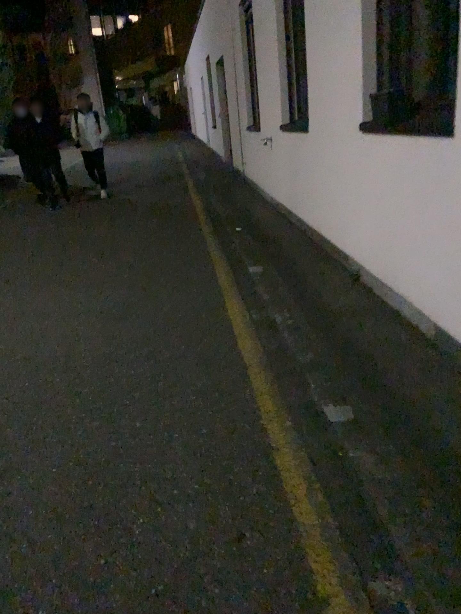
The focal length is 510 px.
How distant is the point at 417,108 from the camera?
113 inches

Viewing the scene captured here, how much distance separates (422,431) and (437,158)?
133 centimetres

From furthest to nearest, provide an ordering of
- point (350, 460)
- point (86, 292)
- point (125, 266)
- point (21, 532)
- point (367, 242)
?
1. point (125, 266)
2. point (86, 292)
3. point (367, 242)
4. point (350, 460)
5. point (21, 532)

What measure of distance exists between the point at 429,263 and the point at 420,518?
1462mm

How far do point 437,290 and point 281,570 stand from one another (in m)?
1.69

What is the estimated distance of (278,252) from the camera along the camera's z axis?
4664 millimetres

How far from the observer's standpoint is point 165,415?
2426 millimetres

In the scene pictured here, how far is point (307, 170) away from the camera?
194 inches

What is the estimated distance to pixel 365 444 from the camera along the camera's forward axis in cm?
205

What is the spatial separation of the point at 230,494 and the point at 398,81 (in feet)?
8.77

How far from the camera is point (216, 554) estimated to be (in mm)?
1653

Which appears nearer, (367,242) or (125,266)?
(367,242)

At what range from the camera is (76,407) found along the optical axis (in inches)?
99.8

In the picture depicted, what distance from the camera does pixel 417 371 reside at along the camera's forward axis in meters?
2.47

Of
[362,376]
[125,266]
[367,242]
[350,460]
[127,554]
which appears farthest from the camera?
[125,266]

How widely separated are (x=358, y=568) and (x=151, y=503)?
29.8 inches

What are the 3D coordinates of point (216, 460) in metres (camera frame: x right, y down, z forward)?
(-0.05, 0.66, 2.09)

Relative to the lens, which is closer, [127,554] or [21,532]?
[127,554]

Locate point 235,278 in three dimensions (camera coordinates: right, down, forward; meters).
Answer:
(0.05, -0.18, 4.18)

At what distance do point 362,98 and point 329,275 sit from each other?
129 cm

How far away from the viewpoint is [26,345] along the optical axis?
129 inches

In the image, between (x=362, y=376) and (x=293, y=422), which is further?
(x=362, y=376)

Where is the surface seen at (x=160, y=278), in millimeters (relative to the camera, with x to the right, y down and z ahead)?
(-583, -188, 4336)
